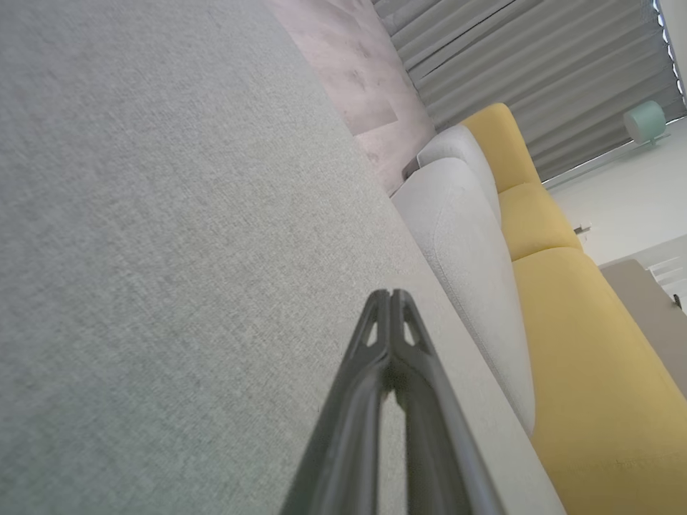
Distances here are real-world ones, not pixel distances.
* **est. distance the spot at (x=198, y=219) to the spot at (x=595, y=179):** 3.35 m
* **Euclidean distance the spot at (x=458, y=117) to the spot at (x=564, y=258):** 2.38 m
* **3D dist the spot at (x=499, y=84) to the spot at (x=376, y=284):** 3.57 m
